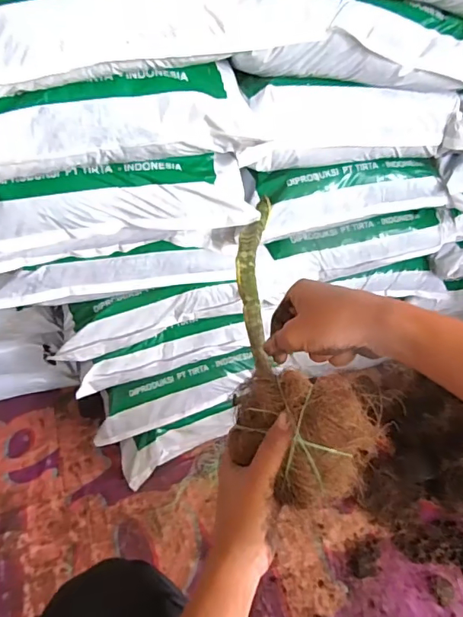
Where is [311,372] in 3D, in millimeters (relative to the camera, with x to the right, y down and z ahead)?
(156, 123, 942)

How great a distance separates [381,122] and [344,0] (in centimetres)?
13.8

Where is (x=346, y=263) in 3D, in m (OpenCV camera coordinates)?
(0.171, -0.067, 0.715)

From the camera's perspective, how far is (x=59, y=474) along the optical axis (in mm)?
865

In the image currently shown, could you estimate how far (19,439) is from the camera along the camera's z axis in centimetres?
91.8

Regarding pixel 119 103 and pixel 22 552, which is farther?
pixel 22 552

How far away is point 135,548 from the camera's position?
77.9 centimetres

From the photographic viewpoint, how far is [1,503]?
32.98 inches

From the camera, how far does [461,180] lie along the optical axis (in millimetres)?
666

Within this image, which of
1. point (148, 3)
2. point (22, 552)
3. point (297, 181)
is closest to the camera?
point (148, 3)

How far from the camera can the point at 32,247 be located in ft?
1.99

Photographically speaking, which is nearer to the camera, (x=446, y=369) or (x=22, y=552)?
(x=446, y=369)

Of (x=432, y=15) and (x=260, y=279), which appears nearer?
(x=432, y=15)

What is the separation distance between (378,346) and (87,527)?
66.3cm

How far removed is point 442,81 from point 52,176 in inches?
18.16

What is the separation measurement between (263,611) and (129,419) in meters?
0.34

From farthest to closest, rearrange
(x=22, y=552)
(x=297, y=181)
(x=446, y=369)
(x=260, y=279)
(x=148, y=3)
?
(x=22, y=552) > (x=260, y=279) > (x=297, y=181) > (x=148, y=3) > (x=446, y=369)

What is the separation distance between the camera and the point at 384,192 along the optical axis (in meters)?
0.65

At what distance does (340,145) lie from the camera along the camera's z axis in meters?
0.58

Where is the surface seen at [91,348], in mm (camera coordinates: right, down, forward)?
(-202, 56, 718)

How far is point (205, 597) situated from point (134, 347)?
0.44 meters

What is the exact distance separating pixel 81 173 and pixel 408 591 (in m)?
0.70

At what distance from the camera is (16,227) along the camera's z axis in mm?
573
